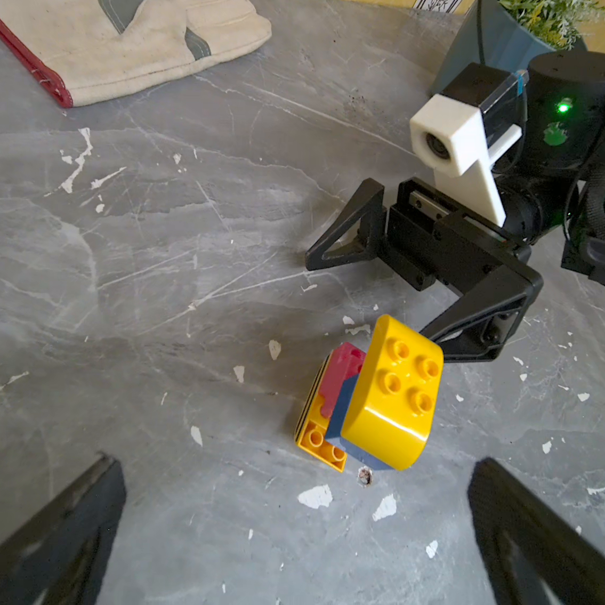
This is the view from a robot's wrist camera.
Operator: Should the TCP slide left or right to align with the yellow lego brick at 389,417?
Robot: right
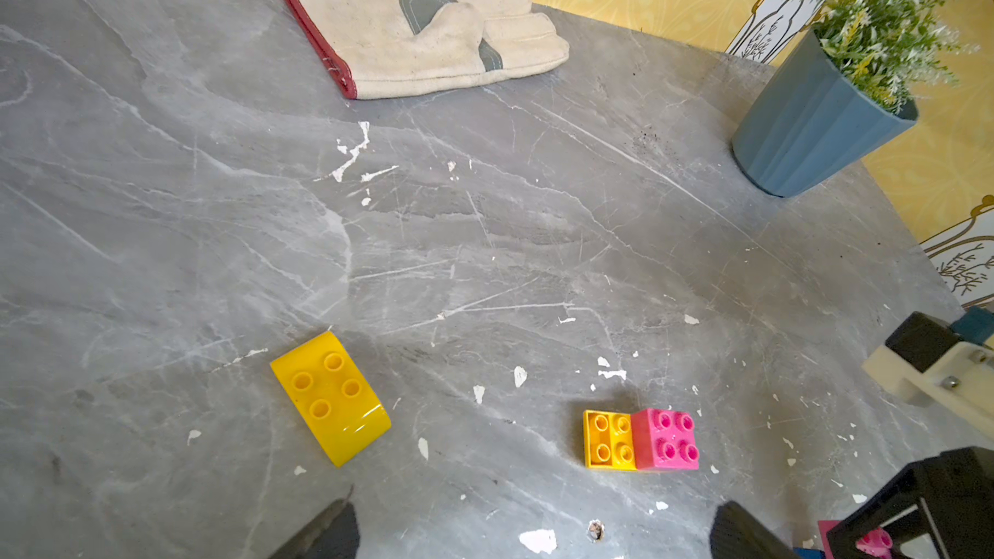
Operator: Should the TCP slide left or right to align with the pink brick at 663,429?
Robot: right
